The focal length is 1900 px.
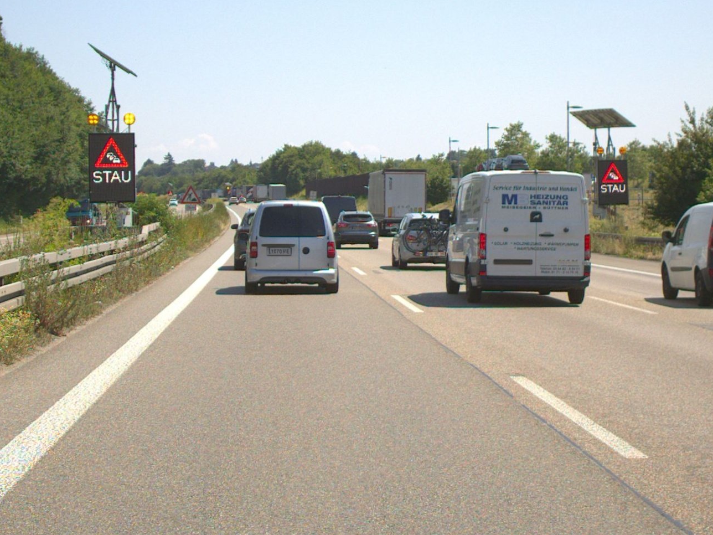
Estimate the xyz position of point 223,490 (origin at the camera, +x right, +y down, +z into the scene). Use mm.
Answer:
(-734, 1225, 10462)

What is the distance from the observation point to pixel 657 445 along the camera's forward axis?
12716 millimetres

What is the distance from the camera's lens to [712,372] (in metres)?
18.5

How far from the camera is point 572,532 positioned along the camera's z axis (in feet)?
30.2

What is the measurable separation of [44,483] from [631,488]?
3291 mm

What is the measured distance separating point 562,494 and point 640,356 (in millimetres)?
9990

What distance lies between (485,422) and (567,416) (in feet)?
2.60

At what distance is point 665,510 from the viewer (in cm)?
988

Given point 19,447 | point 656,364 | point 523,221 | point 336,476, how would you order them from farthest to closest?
point 523,221
point 656,364
point 19,447
point 336,476

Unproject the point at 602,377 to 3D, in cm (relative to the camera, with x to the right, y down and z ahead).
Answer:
(231, 103, 1794)

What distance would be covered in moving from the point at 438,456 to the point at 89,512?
9.74ft

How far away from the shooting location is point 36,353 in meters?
19.8

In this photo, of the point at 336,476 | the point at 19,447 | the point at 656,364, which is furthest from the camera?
the point at 656,364

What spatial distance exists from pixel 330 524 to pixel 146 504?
1.14 m

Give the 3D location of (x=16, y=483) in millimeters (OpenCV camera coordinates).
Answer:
(-1918, 1211, 10682)

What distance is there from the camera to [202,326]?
24.7 m

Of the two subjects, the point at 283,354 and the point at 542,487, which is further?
the point at 283,354

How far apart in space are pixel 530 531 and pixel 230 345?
41.1ft

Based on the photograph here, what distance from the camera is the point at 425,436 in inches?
511

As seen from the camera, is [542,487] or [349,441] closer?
[542,487]

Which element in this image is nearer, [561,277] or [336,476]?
[336,476]

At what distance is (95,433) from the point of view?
13.1 m

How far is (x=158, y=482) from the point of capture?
1094 centimetres
